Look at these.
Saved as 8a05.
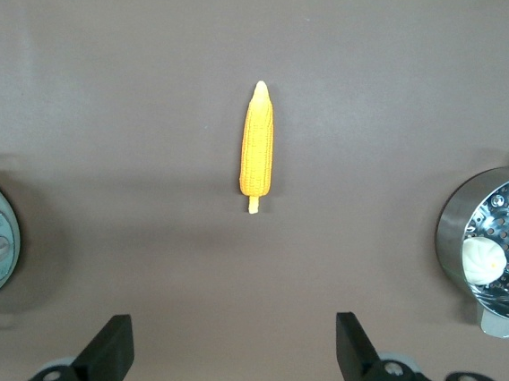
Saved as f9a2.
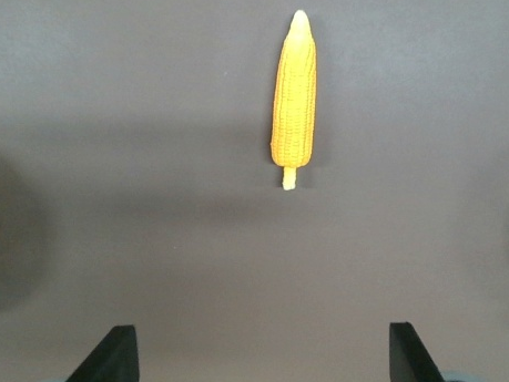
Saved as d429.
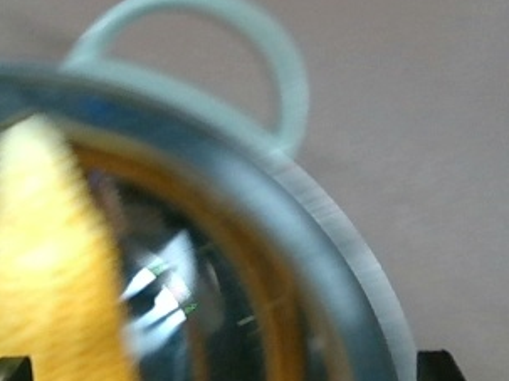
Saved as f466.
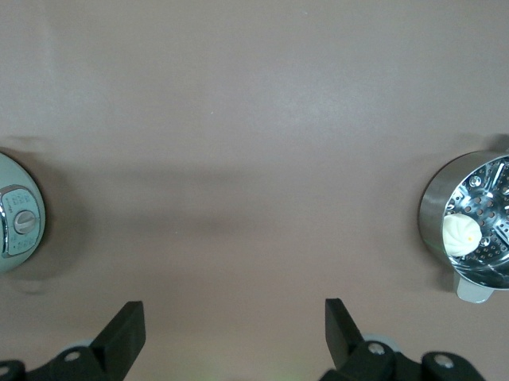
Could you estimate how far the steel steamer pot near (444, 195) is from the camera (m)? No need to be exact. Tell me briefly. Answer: Estimated at 0.52 m.
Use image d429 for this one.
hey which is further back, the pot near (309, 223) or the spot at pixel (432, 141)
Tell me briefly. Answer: the spot at pixel (432, 141)
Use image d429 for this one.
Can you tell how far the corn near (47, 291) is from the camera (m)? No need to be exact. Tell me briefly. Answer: Somewhere near 0.19 m.
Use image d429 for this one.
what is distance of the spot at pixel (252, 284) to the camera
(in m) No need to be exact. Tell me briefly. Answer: It's 0.25 m away.
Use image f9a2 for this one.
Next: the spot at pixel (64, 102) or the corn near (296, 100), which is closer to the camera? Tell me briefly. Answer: The corn near (296, 100) is nearer the lens.
